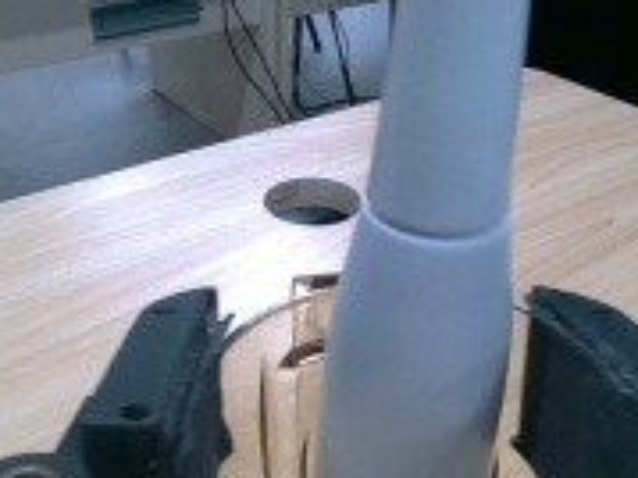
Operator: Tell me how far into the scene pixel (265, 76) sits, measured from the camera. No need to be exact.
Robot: 158 centimetres.
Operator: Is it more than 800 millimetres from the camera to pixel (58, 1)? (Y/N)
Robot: Y.
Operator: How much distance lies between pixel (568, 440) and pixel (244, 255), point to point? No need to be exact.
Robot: 27 centimetres.
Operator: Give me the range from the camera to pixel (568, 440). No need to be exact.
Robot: 9 centimetres.
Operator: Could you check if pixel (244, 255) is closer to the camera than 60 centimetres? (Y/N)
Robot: Y.
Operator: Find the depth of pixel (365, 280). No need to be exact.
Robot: 9 centimetres.
